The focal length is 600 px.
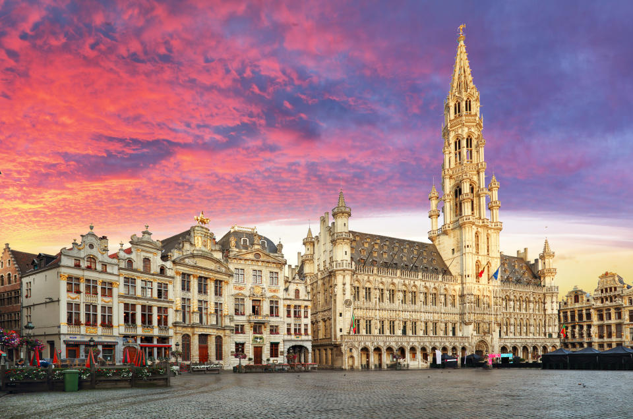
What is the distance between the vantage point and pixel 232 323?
73688 millimetres

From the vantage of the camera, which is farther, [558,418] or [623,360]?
[623,360]

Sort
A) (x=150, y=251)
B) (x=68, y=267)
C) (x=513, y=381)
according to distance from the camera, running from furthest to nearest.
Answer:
(x=150, y=251), (x=68, y=267), (x=513, y=381)

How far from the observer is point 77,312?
5606 cm

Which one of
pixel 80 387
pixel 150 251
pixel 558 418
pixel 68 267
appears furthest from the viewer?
pixel 150 251

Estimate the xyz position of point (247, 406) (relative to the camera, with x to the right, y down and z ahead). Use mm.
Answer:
(-2797, 7989, 24297)

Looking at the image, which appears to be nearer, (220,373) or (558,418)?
(558,418)

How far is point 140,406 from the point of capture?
24078 mm

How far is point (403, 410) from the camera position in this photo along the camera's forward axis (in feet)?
72.0

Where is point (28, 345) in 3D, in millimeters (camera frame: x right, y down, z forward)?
(-25332, 11957, 52562)

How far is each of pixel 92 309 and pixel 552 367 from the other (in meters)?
50.8

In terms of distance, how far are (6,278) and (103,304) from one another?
11.9 m

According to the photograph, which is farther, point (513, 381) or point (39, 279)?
point (39, 279)

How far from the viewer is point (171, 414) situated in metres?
21.4

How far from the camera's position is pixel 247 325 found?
75.3m

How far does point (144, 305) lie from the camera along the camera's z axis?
63531mm

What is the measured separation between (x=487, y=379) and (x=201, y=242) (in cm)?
3910

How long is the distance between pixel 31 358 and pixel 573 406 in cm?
4950

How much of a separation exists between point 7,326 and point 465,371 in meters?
48.1

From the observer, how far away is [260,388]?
35.5 meters

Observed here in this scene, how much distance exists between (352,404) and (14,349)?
41893 millimetres

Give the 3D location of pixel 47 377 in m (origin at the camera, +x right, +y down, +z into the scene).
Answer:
(-14.51, 9.08, 32.25)

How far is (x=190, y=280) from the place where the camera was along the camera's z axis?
70125 millimetres
